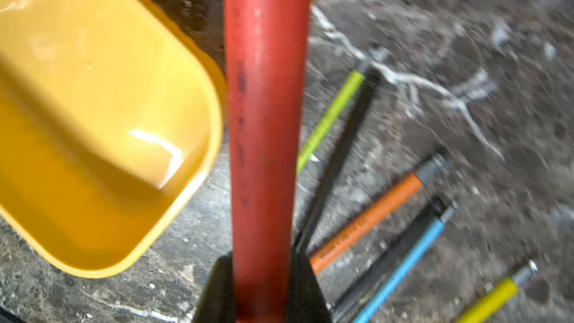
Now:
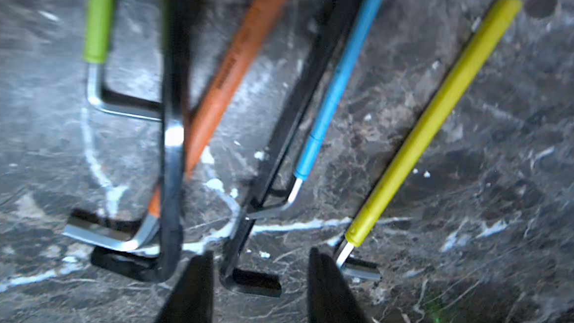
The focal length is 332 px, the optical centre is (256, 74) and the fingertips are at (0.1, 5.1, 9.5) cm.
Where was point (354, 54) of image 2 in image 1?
[404, 271]
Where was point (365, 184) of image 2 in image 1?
out of view
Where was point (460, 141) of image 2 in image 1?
out of view
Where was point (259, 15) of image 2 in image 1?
[355, 230]
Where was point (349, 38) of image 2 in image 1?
[403, 260]
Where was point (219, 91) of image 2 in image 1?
[321, 258]
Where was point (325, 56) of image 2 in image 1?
[386, 265]
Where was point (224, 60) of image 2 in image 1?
[328, 243]
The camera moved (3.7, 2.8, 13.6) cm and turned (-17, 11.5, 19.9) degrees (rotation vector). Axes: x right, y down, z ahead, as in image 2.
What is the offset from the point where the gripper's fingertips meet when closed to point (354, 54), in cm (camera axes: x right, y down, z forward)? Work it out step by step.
Match in image 1: (404, 271)
Lens distortion: small, but non-square pixels can throw off triangulation
Estimated depth ~ 14.0 cm
Right of the camera = (x - centre x) * depth / focal length = (354 - 256) * 14.0 / 332 = 4.1 cm
Down from the camera = (y - centre y) * depth / focal length = (54 - 74) * 14.0 / 332 = -0.8 cm
From the fingertips = (right, down, depth) - fingertips = (4.1, -0.8, 14.0) - (0.1, 5.1, 9.5) = (4.0, -5.9, 4.5) cm
Between the fingers? no
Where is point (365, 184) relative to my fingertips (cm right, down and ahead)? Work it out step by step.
Match in image 1: out of view, so can't triangulate
Estimated depth ~ 17.9 cm
Right of the camera ~ 5.9 cm
Down from the camera ~ 5.5 cm
From the fingertips = (right, down, depth) - fingertips = (5.9, 5.5, 17.9) - (0.1, 5.1, 9.5) = (5.8, 0.4, 8.4) cm
Between the fingers? no
